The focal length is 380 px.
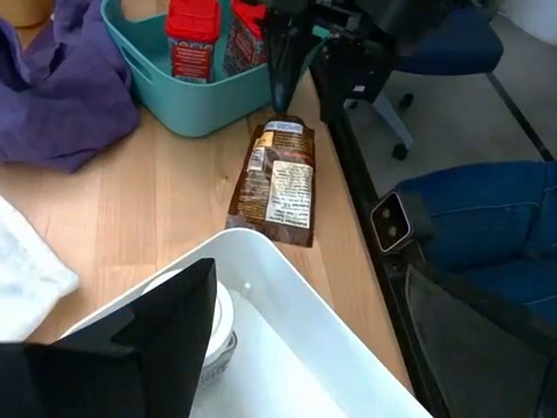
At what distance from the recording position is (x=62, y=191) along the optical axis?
315mm

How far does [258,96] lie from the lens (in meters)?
0.40

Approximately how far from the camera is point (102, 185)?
327 millimetres

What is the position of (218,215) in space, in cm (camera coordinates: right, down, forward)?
(-5.4, 0.6, 34.0)

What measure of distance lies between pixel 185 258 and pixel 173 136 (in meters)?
0.19

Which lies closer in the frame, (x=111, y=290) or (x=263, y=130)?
(x=111, y=290)

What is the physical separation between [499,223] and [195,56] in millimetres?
511

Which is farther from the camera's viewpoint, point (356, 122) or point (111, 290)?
point (356, 122)

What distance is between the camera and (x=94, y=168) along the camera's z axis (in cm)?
33.4

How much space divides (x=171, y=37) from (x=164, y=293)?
1.048ft

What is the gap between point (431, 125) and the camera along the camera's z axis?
1815 millimetres

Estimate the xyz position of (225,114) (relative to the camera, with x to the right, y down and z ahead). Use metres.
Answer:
(-0.053, -0.094, 0.373)

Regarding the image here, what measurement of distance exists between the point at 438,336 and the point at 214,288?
57 mm

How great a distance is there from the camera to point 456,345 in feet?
0.27

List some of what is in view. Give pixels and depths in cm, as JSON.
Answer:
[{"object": "white tray", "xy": [282, 285], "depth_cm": 24.9}]

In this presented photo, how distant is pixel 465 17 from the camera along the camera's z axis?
1299mm

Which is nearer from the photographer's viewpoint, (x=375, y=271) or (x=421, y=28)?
(x=421, y=28)

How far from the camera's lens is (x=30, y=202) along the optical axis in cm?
30.1
